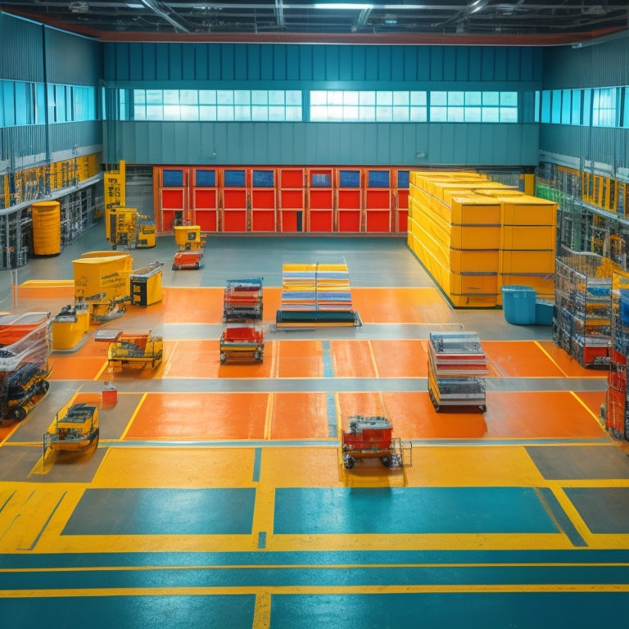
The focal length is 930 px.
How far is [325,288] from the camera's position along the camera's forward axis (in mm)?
25250

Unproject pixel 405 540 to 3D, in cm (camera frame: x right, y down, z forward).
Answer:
(123, 304, 1256)

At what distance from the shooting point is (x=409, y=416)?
17.7 meters

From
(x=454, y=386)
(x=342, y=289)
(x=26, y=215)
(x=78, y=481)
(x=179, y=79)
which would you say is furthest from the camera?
(x=179, y=79)

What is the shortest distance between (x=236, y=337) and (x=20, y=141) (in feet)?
50.8

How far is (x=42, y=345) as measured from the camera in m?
18.9

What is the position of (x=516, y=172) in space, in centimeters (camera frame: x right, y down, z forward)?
(967, -680, 4459)

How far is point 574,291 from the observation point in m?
21.5

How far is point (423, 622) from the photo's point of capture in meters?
10.6

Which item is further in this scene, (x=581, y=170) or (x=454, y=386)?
(x=581, y=170)

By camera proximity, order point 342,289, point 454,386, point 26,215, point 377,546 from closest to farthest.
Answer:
point 377,546 < point 454,386 < point 342,289 < point 26,215

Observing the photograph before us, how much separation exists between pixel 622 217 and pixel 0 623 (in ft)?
84.5

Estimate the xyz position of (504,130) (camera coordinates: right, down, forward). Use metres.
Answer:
(8.82, -8.55, 43.31)

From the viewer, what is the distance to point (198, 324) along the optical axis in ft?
82.2

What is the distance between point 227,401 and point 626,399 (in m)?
7.76

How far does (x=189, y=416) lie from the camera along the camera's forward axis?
17.7 m

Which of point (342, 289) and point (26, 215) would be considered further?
point (26, 215)

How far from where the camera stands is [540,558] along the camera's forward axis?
12094 millimetres

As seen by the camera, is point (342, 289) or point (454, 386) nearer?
point (454, 386)

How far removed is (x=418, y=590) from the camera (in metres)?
11.3

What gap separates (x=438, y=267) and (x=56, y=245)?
48.8ft

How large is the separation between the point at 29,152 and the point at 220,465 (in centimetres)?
2212

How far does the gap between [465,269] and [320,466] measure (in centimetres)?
1266
